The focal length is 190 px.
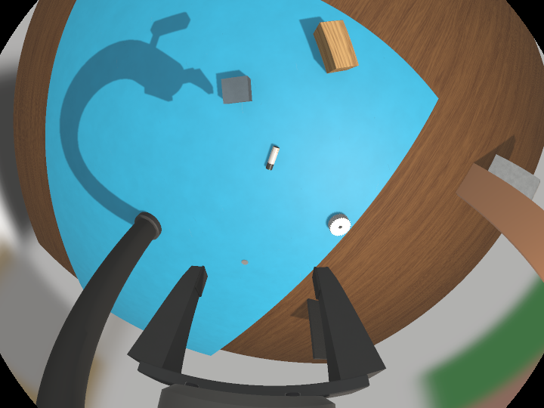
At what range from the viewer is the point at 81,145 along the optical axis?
363mm

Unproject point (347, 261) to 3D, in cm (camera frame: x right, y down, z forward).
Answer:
(78.2, 60.1, 184.6)

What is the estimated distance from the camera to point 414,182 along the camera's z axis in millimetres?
1388

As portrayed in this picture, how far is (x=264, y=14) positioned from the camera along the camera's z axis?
0.246m

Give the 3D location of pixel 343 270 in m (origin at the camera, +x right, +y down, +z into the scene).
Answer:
(0.776, 0.727, 1.917)

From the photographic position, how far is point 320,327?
6.083 feet

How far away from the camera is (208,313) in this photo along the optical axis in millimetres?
731

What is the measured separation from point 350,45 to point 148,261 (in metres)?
0.821

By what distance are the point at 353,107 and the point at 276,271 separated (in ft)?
1.611

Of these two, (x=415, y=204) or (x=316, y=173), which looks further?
(x=415, y=204)

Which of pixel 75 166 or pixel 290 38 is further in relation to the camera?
pixel 75 166

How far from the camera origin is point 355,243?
1722mm

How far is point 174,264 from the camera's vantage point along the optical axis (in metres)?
0.573

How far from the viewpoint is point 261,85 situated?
32.3 cm

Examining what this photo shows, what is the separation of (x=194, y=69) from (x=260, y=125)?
0.610ft

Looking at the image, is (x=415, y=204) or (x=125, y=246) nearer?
(x=125, y=246)

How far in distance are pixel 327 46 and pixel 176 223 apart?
538 mm
